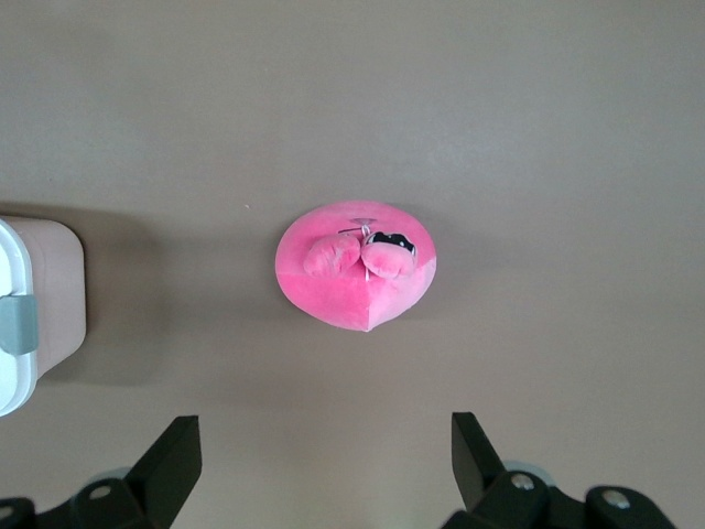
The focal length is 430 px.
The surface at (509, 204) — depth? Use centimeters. About 55.5cm from the camera.
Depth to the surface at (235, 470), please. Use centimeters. Roughly 64.3cm.
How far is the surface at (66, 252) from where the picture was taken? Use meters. 0.516m.
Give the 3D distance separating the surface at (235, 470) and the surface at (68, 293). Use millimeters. Roughly 347mm.
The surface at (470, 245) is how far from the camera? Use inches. That's 22.3in.
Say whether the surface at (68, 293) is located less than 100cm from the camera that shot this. yep
